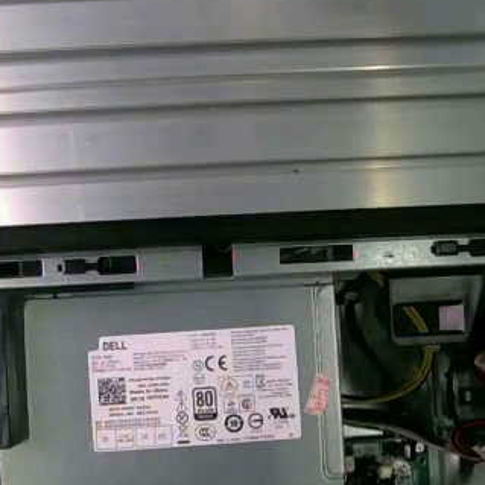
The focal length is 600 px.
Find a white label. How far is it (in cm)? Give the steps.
Location: (193, 386)
Edges: (90, 395), (296, 382)
Size in pixels = √((296 − 90)² + (395 − 382)²) = 206 px
True size ≈ 7.7 cm
Depth = focal length × true size ÷ size in pixels = 600 × 7.7 ÷ 206 = 22.4 cm
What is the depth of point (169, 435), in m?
0.224
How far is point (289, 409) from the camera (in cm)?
22.5
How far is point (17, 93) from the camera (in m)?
0.384
